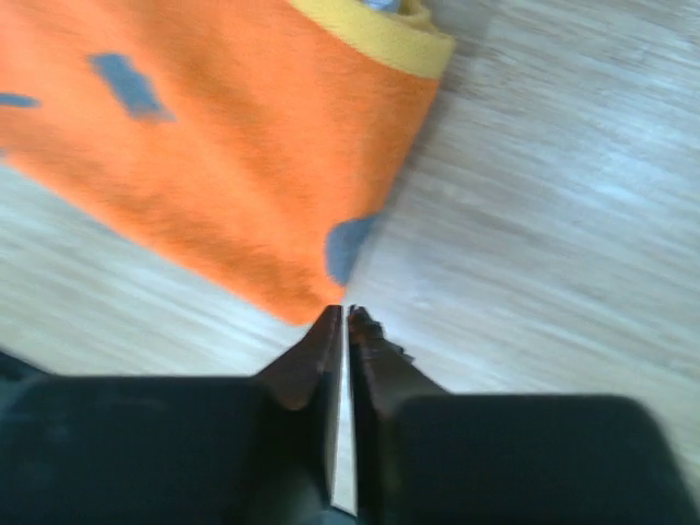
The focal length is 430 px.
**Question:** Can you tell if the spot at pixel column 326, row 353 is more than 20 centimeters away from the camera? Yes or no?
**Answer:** No.

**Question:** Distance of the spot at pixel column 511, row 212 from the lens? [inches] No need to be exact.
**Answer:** Approximately 6 inches.

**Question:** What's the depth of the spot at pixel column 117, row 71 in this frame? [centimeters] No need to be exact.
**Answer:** Approximately 15 centimeters.

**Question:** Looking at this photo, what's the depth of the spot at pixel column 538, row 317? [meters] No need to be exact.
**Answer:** Approximately 0.17 meters.

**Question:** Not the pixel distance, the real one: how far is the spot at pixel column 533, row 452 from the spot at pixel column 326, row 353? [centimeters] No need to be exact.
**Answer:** Approximately 7 centimeters.

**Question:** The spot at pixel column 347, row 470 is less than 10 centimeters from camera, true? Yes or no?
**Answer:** Yes.

